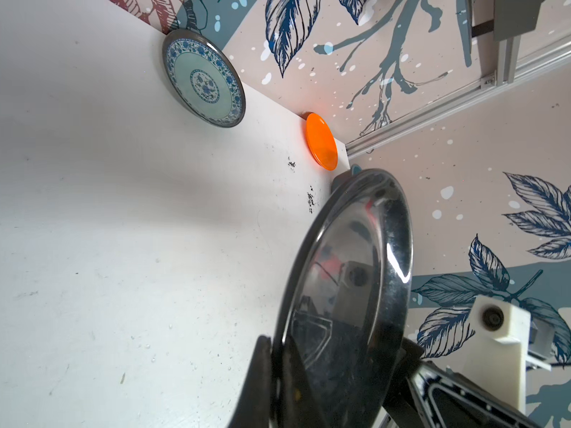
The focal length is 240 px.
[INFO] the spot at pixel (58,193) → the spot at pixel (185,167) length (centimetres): 14
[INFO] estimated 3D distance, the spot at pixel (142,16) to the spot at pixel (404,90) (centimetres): 60
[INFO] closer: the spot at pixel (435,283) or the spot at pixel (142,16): spot at pixel (142,16)
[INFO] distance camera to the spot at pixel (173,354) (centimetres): 26
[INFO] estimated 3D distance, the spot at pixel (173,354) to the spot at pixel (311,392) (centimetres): 25
